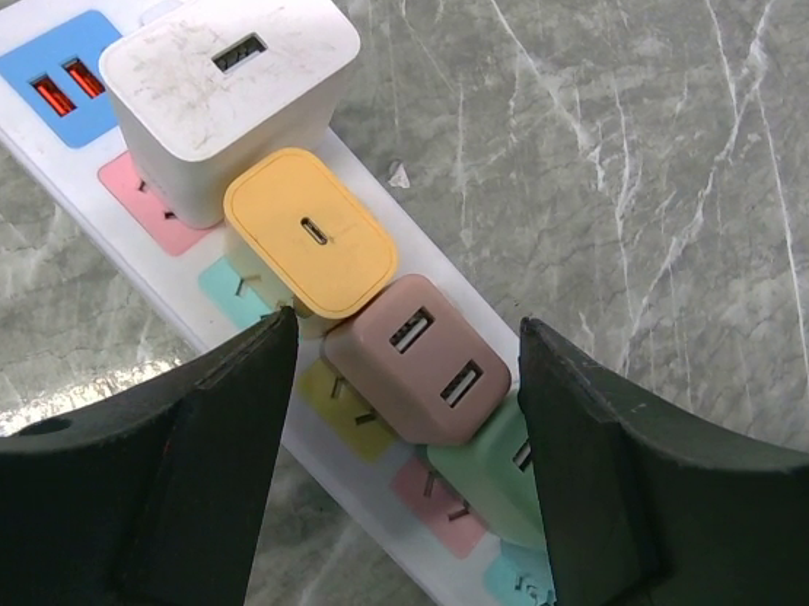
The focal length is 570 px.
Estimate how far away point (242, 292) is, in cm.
16.6
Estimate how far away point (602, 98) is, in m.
0.27
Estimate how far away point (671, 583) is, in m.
0.06
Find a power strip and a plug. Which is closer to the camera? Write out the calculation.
Power strip: pixel (370, 471), depth ≈ 17.9 cm
Plug: pixel (410, 351), depth ≈ 13.7 cm
Compare the depths: 13.7 < 17.9
Answer: plug
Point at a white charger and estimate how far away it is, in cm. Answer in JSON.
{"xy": [235, 77], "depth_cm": 12.4}
